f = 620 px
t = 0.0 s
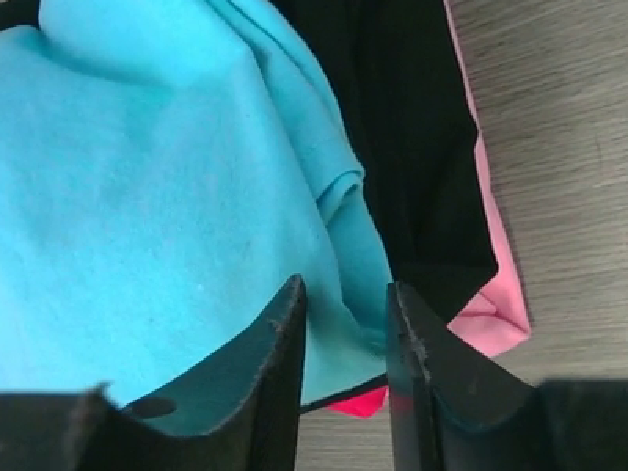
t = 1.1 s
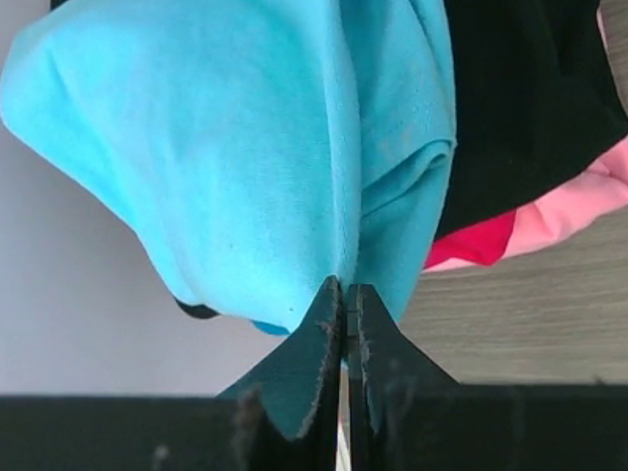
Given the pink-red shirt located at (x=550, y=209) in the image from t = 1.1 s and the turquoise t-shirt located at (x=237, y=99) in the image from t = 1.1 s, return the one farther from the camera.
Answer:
the pink-red shirt
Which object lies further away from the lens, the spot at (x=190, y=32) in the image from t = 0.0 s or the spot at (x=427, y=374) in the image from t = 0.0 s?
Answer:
the spot at (x=190, y=32) in the image from t = 0.0 s
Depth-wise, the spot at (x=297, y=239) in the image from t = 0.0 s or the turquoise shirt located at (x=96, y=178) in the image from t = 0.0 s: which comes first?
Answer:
the spot at (x=297, y=239) in the image from t = 0.0 s
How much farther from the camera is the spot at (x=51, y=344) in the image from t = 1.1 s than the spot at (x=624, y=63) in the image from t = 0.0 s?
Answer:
13.2 cm
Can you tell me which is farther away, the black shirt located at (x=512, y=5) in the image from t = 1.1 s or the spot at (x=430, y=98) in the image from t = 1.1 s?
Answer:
the black shirt located at (x=512, y=5) in the image from t = 1.1 s
